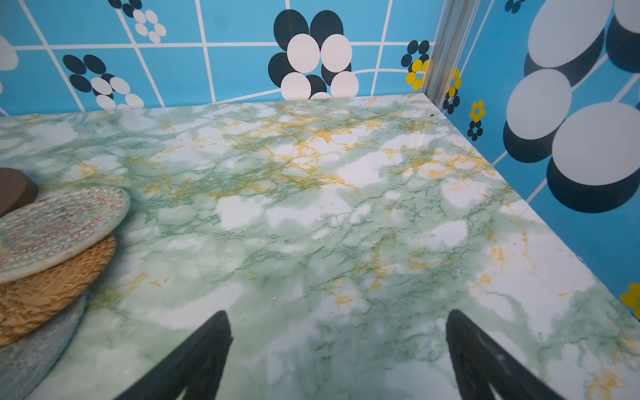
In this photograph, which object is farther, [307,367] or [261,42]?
[261,42]

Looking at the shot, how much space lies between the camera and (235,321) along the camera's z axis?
0.16 meters

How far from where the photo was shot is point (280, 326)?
6.25 inches

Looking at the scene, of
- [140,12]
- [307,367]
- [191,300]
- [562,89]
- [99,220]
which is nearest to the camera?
[307,367]

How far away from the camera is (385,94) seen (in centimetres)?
44.8

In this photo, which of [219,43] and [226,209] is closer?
[226,209]

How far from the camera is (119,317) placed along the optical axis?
6.24 inches

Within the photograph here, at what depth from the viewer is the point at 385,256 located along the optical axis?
0.645 ft

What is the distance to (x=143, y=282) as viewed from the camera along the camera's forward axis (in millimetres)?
174

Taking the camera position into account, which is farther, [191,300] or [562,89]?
[562,89]

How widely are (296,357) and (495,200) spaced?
0.24 m

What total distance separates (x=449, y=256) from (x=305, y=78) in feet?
1.17

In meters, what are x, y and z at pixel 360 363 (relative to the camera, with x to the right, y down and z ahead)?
(0.015, 0.104, 0.147)

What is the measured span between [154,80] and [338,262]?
0.41 metres

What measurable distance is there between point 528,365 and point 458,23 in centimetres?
43.0

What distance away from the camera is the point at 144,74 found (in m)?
0.35

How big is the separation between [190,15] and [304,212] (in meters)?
0.33

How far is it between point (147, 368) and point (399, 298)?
6.83 inches

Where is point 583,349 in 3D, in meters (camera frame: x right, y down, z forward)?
(0.172, 0.103, 0.156)

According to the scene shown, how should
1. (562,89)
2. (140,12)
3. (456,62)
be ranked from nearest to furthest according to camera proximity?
(562,89), (140,12), (456,62)

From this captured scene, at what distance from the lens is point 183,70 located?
36.0cm

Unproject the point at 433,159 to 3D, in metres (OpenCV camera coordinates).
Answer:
(0.123, -0.042, 0.289)

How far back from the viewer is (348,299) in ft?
0.56
